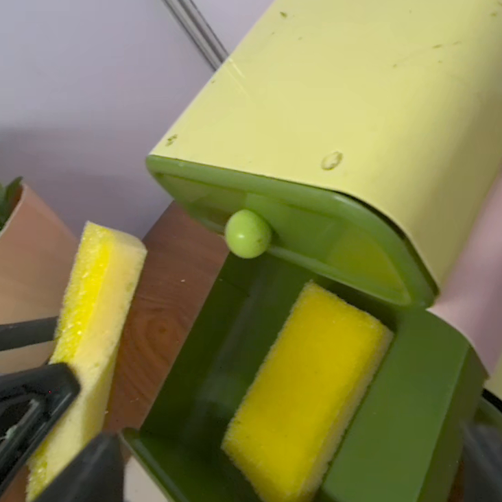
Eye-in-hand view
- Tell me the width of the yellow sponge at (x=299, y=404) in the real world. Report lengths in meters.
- 0.070 m
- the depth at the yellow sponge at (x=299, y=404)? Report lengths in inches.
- 12.4 in
